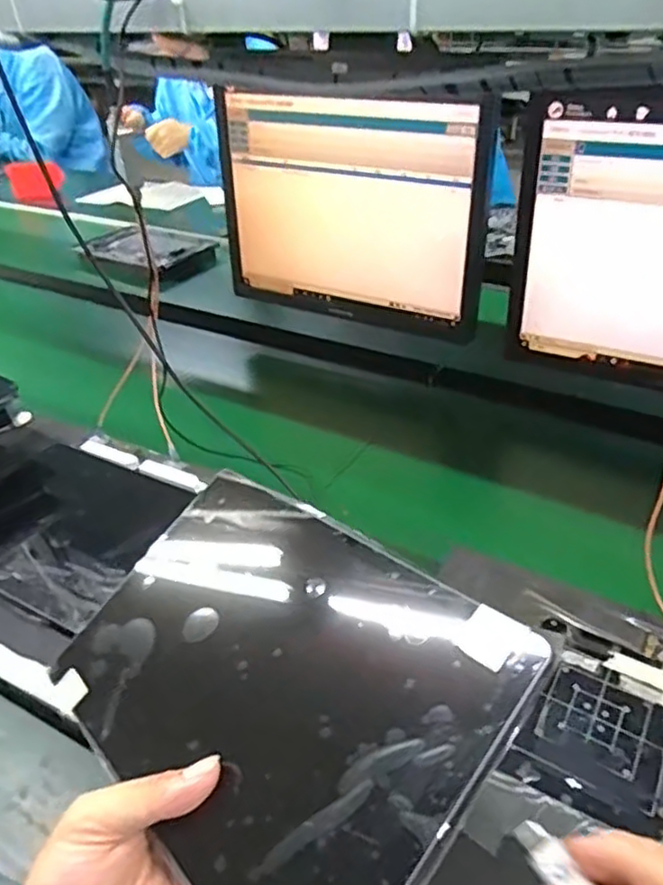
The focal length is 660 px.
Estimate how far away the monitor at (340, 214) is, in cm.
85.0
